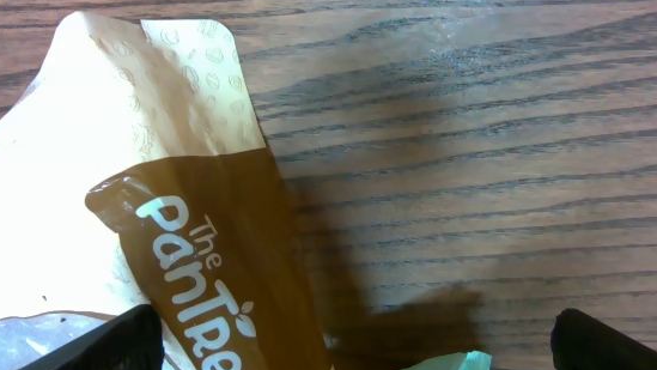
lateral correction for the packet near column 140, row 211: left
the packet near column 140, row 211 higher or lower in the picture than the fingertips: higher
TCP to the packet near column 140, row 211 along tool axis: 0.005 metres
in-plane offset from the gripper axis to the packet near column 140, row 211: left by 0.052 metres, then up by 0.029 metres
